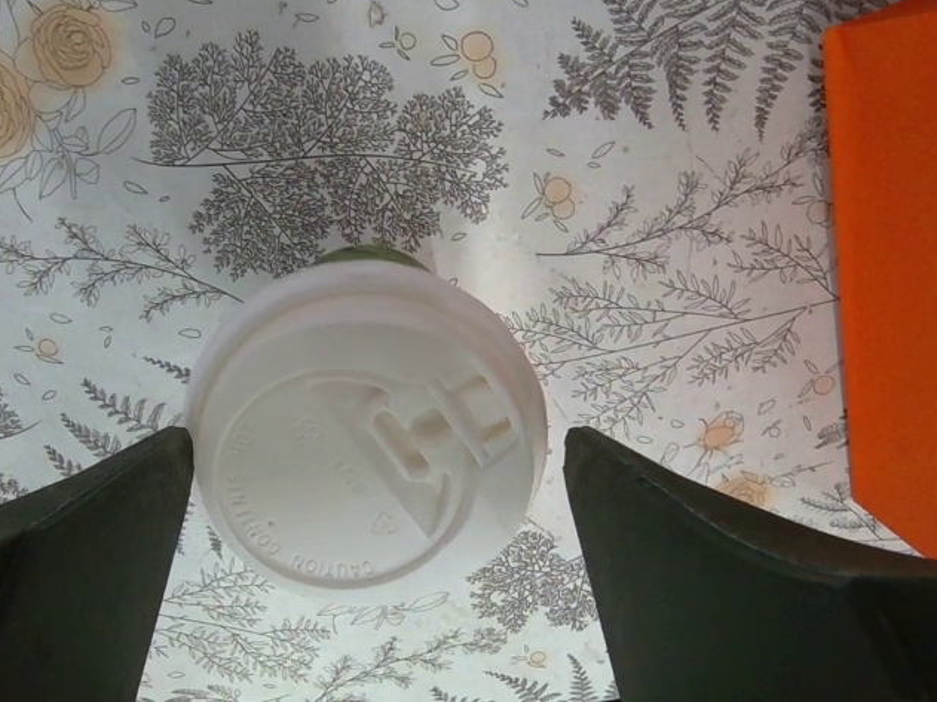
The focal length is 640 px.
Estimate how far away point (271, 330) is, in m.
0.136
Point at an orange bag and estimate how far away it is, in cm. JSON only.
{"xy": [922, 57], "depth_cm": 18.1}
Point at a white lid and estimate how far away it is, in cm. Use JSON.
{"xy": [367, 398], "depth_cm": 13.9}
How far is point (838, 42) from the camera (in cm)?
21.2
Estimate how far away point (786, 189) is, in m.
0.246
